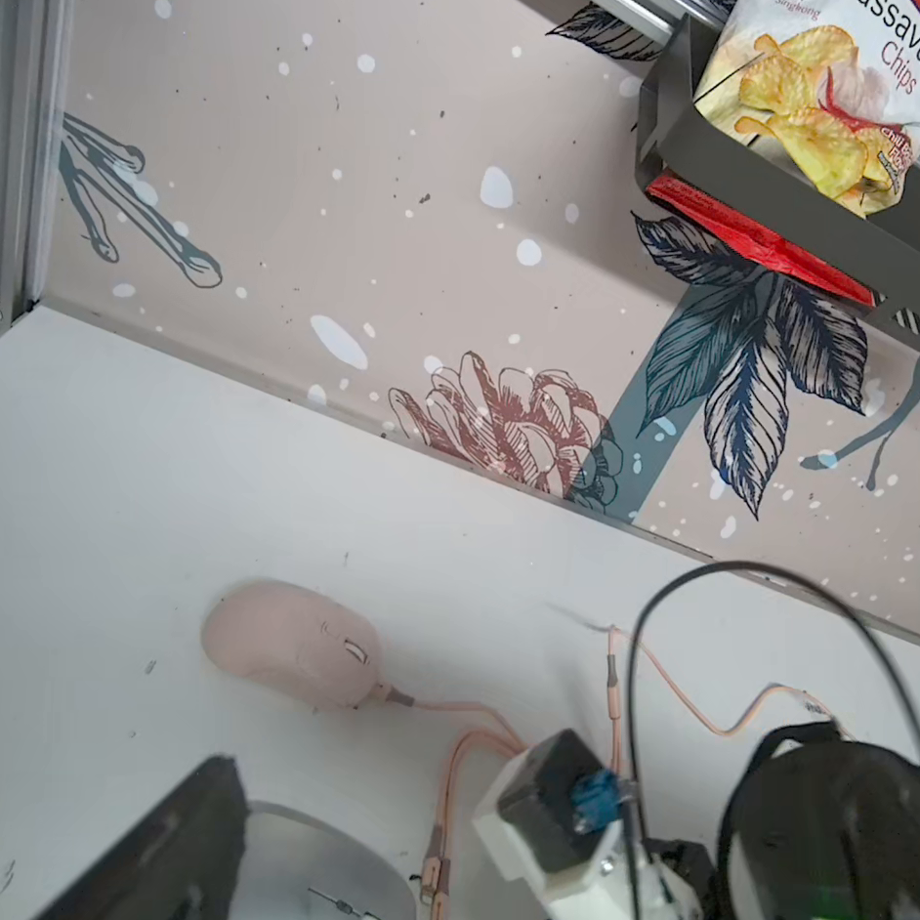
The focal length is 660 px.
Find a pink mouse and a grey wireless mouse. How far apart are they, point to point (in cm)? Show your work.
Pink mouse: at (285, 636), depth ≈ 40.4 cm
Grey wireless mouse: at (318, 900), depth ≈ 34.0 cm
Offset across the image ≈ 11.5 cm
Depth offset = 40.4 − 34.0 = 6.4 cm
Distance = √(offset across the image² + depth offset²) = √(11.5² + 6.4²) = 13.2 cm
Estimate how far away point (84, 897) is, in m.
0.07
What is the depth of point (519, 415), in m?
0.68
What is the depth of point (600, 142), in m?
0.55
